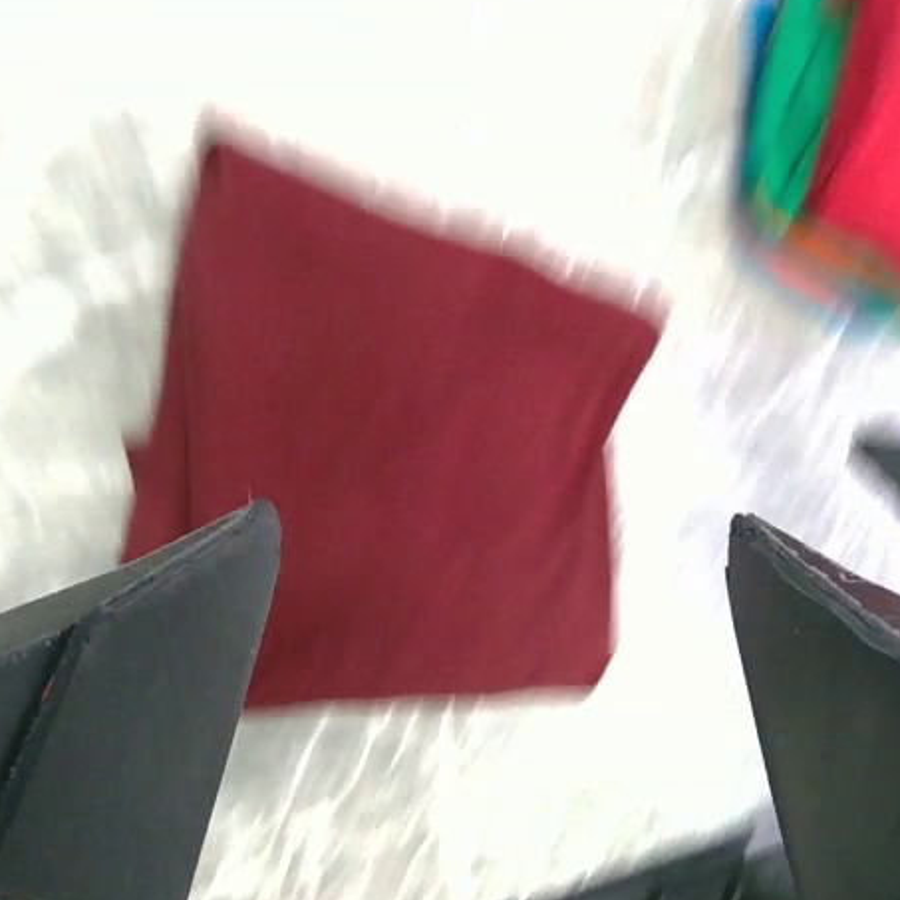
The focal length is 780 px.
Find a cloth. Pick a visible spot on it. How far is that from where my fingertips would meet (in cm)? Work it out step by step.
Where the fingertips would meet: at (500, 528), depth ≈ 14.9 cm
Cloth: at (378, 376), depth ≈ 33.8 cm
Forward = object depth - fingertip depth = 33.8 - 14.9 = 18.9 cm
Right of the fingertips ≈ -6.0 cm
Down from the fingertips ≈ -4.4 cm
Total distance = sqrt(forward^2 + right^2 + down^2) = sqrt(18.9^2 + (-6.0)^2 + (-4.4)^2) = 20.3 cm
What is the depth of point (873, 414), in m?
0.693
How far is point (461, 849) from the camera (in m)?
0.385
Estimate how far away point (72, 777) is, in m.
0.084
